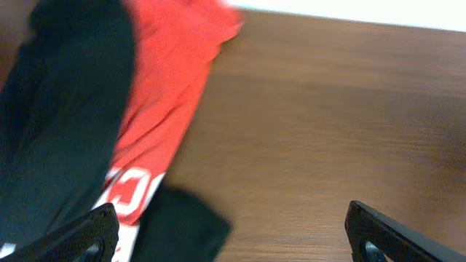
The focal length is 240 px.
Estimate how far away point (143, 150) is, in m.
0.295
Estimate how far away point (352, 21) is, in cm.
43.3
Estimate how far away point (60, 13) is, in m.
0.354
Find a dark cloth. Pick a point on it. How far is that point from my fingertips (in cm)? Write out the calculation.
Where the fingertips would meet: pixel (231, 215), depth ≈ 9.5 cm
Dark cloth: pixel (183, 231), depth ≈ 27.4 cm
Forward = object depth − fingertip depth = 27.4 − 9.5 = 17.9 cm
Right of the fingertips ≈ -5.7 cm
Down from the fingertips ≈ 8.3 cm
Distance = √(forward² + right² + down²) = √(17.9² + (-5.7)² + 8.3²) = 20.5 cm
